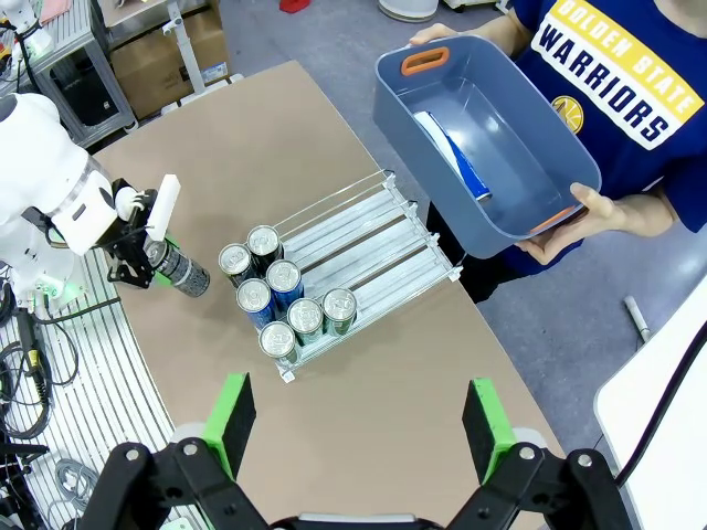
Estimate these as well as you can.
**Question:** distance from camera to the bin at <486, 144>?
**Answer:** The bin at <486, 144> sits about 56.1 cm away.

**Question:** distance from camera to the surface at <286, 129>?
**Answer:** The surface at <286, 129> sits about 84.0 cm away.

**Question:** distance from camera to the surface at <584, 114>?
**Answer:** The surface at <584, 114> sits about 50.8 cm away.

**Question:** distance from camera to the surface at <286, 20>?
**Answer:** The surface at <286, 20> sits about 213.2 cm away.

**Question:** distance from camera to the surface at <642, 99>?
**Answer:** The surface at <642, 99> sits about 40.6 cm away.

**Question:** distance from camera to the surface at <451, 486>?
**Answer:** The surface at <451, 486> sits about 62.7 cm away.

